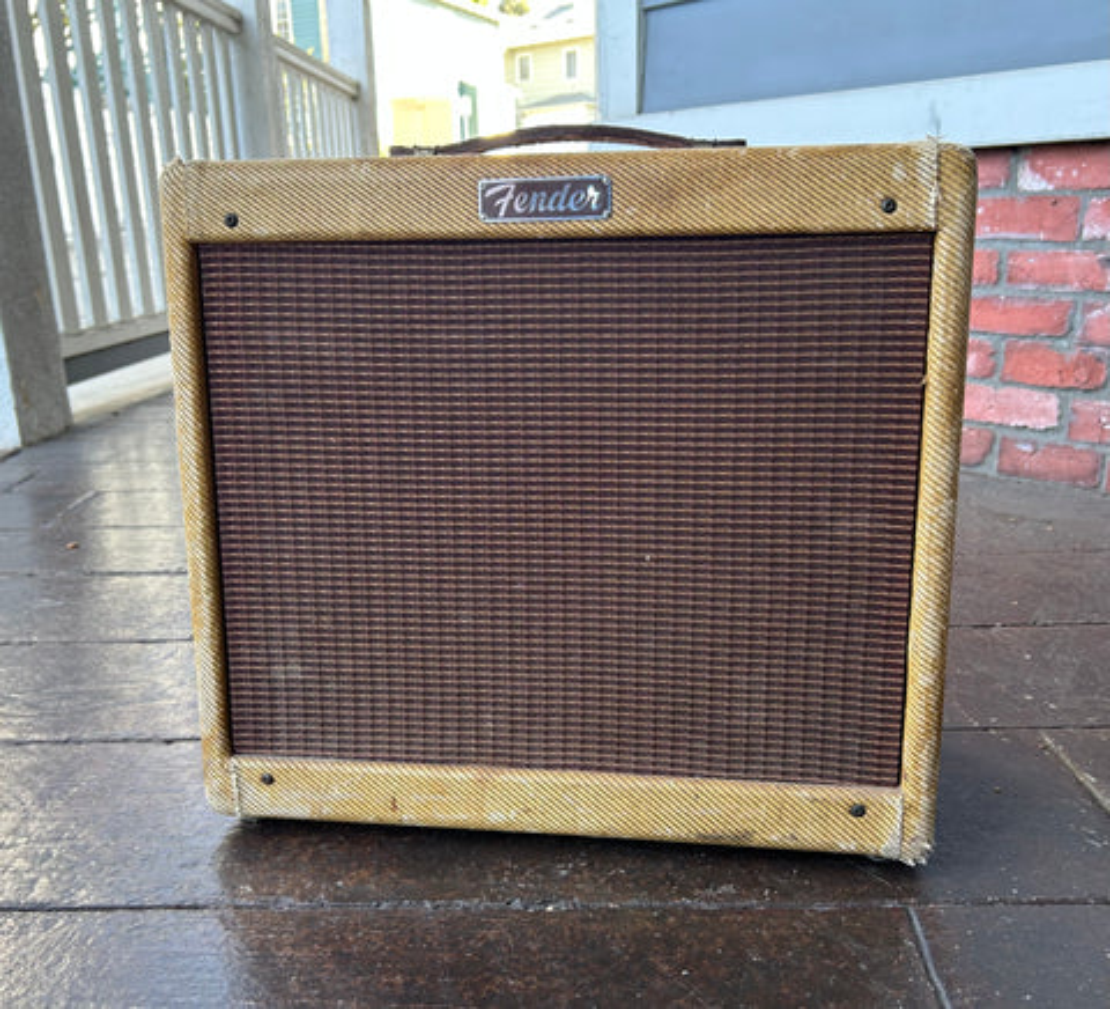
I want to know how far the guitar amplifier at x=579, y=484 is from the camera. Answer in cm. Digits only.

100.6

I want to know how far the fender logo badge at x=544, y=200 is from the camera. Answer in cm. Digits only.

97.0

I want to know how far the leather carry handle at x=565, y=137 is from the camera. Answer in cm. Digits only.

103.0

